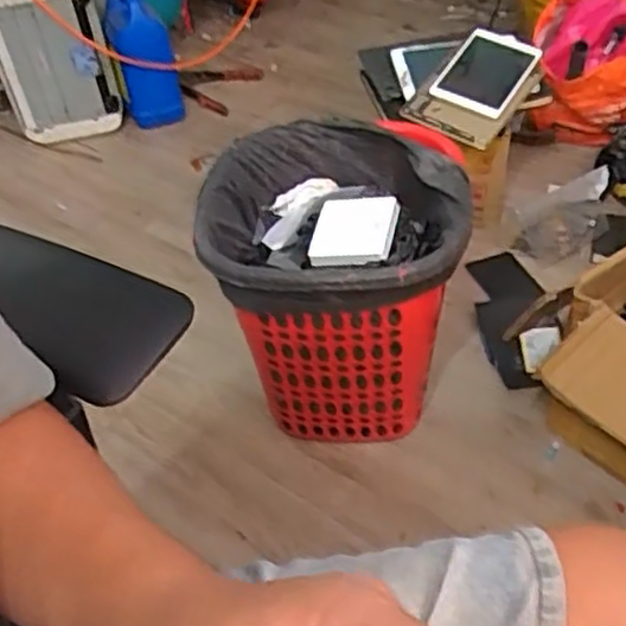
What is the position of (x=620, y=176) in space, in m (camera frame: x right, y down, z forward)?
(0.568, -0.252, 1.456)

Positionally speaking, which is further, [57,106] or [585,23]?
[57,106]

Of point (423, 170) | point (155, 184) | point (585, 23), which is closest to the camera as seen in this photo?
point (423, 170)

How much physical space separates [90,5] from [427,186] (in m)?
1.063

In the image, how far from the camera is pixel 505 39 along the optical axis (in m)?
1.444

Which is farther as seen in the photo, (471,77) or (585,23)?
(585,23)

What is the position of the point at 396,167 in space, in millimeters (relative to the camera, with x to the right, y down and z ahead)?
(112, -195, 1064)

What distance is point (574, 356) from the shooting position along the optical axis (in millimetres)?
1011

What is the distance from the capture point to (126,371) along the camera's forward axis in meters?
0.430

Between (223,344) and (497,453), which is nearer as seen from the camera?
(497,453)

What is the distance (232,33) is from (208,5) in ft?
0.328

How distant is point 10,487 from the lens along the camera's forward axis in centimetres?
36.4

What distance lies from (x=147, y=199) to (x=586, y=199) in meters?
0.883

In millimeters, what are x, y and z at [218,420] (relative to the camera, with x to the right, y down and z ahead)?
(-146, 167, 1214)

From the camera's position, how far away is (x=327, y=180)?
1123 mm

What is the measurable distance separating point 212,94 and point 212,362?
95.4 centimetres

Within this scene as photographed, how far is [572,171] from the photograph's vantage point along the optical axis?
159.3 centimetres

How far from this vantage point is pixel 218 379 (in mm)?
1271

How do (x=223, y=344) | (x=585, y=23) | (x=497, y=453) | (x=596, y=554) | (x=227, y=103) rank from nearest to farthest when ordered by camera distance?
(x=596, y=554), (x=497, y=453), (x=223, y=344), (x=585, y=23), (x=227, y=103)

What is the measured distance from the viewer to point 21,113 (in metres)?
1.825

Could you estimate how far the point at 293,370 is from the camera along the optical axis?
1.025 m

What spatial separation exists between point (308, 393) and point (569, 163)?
86.2 cm

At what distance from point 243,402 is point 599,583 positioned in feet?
2.878
